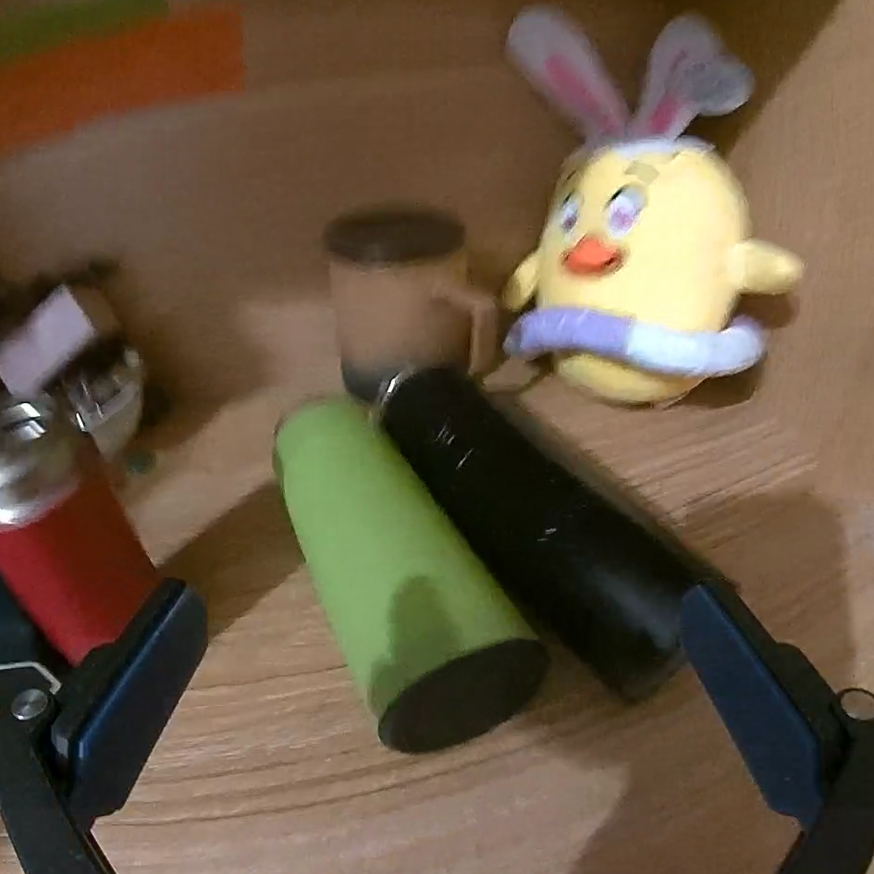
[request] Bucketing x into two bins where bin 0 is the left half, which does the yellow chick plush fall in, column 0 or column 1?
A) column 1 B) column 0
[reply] A
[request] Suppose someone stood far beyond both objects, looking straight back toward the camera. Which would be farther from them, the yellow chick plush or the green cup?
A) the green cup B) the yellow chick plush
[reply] A
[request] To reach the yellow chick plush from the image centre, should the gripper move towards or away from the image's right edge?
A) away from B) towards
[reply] B
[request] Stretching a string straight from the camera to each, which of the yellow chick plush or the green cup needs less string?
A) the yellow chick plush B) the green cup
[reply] B
